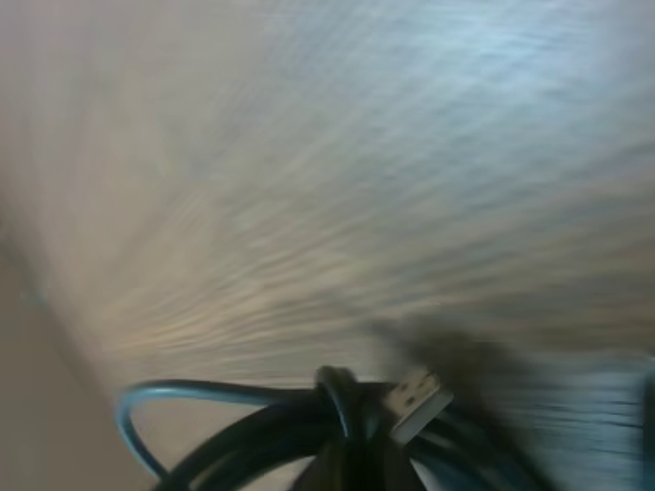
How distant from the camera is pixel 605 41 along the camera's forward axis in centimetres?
6.0

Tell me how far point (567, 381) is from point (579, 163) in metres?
0.038

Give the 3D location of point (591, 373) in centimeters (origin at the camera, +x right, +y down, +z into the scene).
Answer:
(4.1, 2.0, 8.1)

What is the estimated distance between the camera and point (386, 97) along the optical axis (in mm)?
90

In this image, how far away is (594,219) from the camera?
7.0 cm

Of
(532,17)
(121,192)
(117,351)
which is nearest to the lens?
(532,17)

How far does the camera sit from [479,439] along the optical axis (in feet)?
0.341

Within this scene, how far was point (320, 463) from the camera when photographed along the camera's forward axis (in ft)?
0.263

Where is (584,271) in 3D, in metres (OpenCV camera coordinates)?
(0.036, 0.004, 0.074)

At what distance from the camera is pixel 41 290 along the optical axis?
0.644 m

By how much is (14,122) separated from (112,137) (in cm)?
16.3

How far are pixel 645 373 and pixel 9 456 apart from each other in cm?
76.2

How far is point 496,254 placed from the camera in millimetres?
86

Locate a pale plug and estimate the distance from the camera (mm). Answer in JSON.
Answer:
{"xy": [413, 398], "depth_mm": 104}

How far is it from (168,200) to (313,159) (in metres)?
0.092

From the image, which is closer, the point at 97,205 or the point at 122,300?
the point at 97,205

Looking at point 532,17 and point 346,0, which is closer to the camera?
point 532,17

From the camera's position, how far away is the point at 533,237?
79 millimetres
